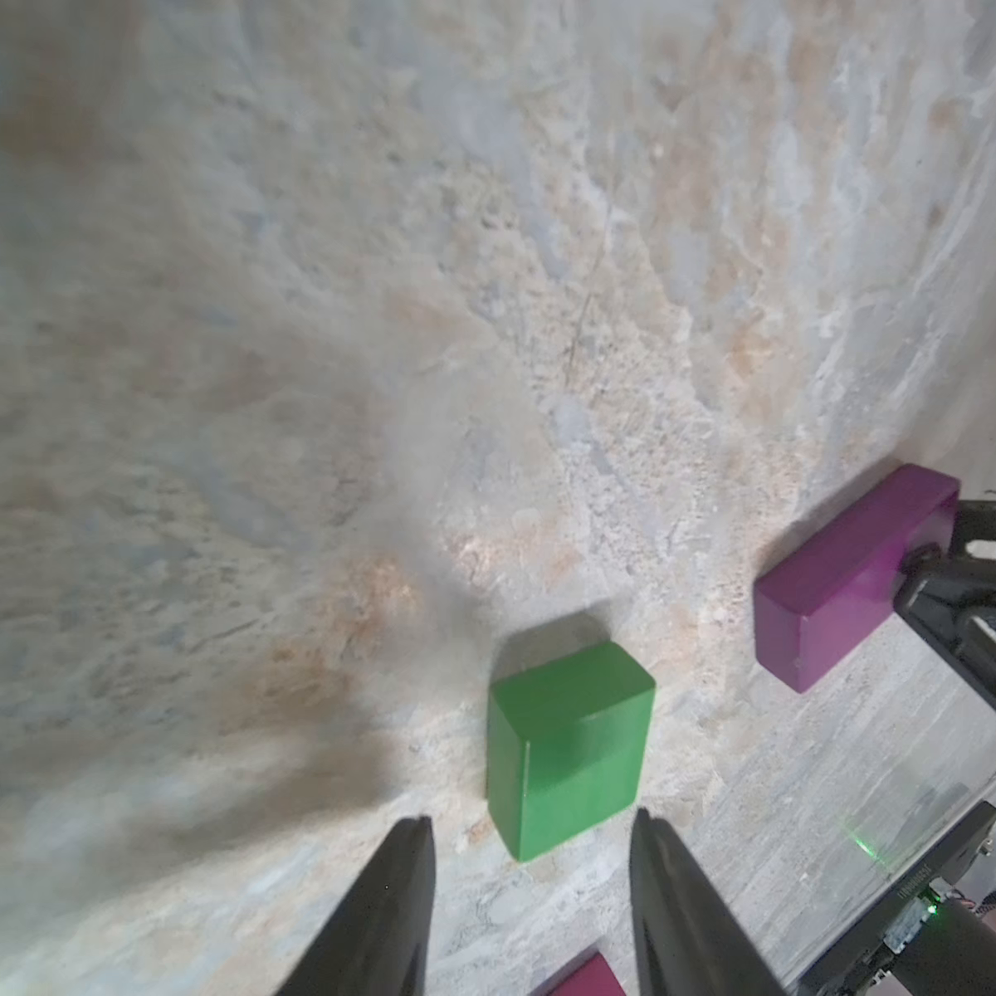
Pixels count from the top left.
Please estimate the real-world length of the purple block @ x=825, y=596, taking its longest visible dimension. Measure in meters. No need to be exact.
0.07 m
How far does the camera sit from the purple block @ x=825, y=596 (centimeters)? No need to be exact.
13 cm
